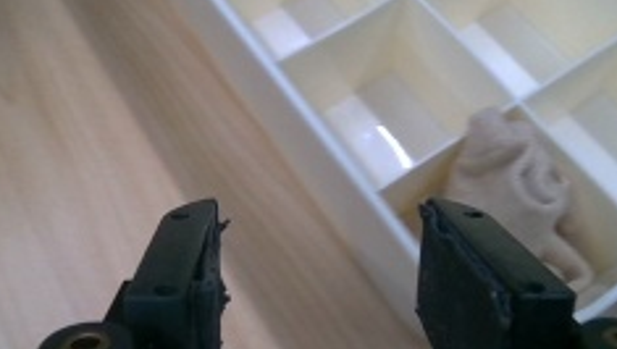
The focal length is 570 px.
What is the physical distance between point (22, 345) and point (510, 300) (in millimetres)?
196

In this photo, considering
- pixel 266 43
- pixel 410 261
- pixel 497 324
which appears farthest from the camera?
pixel 266 43

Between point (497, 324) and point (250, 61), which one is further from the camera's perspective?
point (250, 61)

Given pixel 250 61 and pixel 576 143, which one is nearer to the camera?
pixel 250 61

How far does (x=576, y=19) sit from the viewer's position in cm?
23.5

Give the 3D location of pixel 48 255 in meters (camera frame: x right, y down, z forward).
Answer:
(-0.104, 0.033, 0.221)

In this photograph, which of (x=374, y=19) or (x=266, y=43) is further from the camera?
(x=266, y=43)

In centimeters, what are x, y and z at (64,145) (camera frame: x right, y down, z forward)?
(-10.6, -1.3, 24.2)

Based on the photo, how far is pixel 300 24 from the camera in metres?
0.262

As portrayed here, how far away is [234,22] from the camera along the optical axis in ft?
0.547

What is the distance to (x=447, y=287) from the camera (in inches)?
3.45

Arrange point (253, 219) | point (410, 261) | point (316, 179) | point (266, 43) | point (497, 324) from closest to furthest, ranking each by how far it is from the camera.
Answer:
point (497, 324)
point (410, 261)
point (316, 179)
point (253, 219)
point (266, 43)

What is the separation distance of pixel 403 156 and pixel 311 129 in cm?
8.9

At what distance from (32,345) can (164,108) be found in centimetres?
11.0

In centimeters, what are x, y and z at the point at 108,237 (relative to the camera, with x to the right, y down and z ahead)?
(-8.0, 2.5, 22.4)

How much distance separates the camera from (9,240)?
0.735ft

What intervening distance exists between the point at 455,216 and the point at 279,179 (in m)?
0.145

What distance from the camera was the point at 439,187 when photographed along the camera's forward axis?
20.0 cm

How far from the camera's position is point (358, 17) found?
8.01 inches

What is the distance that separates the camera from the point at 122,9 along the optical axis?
0.897ft

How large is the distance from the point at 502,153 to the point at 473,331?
106 mm

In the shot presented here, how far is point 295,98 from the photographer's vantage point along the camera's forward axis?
15.5cm

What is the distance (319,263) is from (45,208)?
0.378 feet
